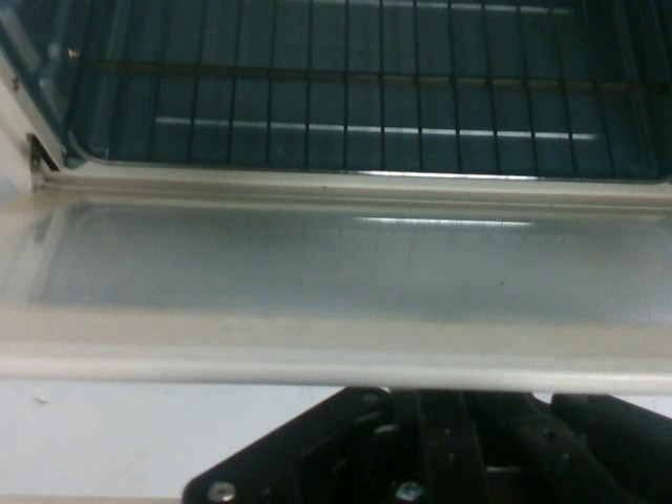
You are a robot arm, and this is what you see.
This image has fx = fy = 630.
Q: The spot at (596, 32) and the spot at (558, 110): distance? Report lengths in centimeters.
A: 7.6
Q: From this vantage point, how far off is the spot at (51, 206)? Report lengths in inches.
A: 15.0
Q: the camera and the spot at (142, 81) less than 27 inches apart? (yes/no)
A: yes
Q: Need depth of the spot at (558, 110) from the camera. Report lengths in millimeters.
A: 432
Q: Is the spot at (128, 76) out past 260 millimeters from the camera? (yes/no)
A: yes
